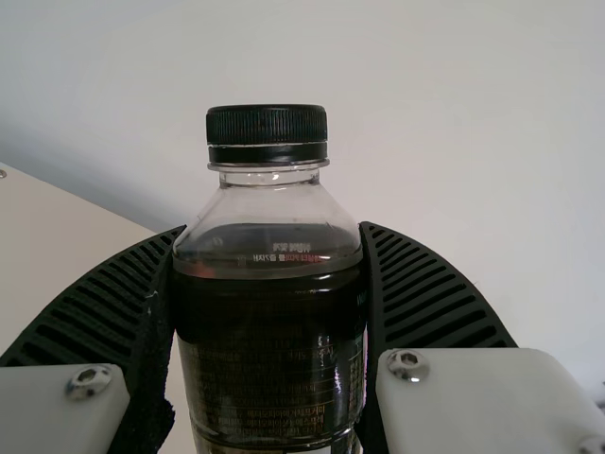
depth reading for the bottle @ (269, 377): 96 mm
the spot at pixel (395, 222) depth beyond the spot at pixel (337, 32): 263 mm
depth reading for the spot at pixel (255, 429): 99 mm
depth reading for the spot at pixel (274, 310): 92 mm
Euclidean distance the spot at pixel (184, 76) to the spot at pixel (337, 32): 205 mm
distance from the spot at pixel (274, 310) to the spot at pixel (395, 222): 666 mm
